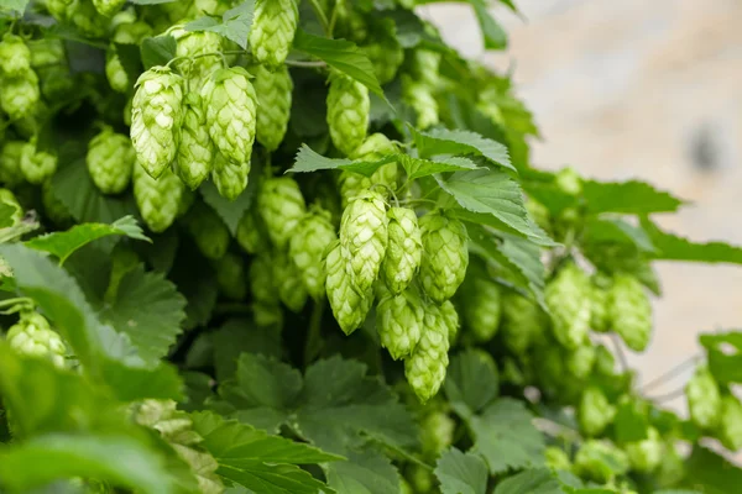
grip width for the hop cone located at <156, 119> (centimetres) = 2.0
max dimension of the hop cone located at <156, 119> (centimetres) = 4.5
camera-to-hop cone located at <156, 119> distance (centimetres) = 53.5
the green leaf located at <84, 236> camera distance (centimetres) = 55.0
